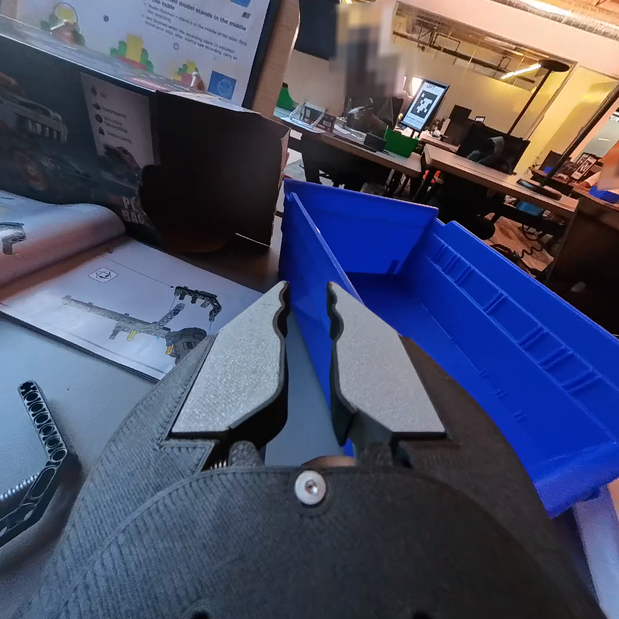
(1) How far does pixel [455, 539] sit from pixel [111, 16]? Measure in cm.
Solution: ~52.9 cm
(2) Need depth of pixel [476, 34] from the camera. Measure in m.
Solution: ~4.656 m
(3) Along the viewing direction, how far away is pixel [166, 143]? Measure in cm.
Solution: ~22.3 cm
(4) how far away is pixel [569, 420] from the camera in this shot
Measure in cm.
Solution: ~21.4 cm
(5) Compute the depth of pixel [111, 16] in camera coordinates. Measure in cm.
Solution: ~30.4 cm
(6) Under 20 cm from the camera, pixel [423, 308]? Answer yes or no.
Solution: No
